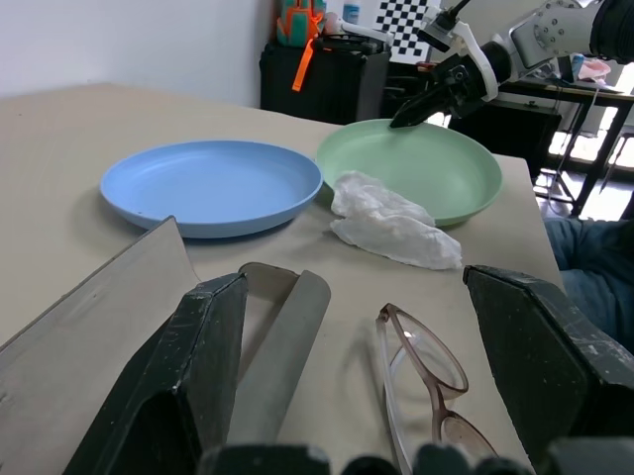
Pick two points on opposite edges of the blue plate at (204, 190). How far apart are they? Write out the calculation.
Actual size ≈ 18.1 cm
Edge pixels: (101, 190), (318, 190)
Size in pixels = 318 − 101 = 217 px
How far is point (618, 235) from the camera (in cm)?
83.0
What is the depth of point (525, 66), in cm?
41.9
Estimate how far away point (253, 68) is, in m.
1.174
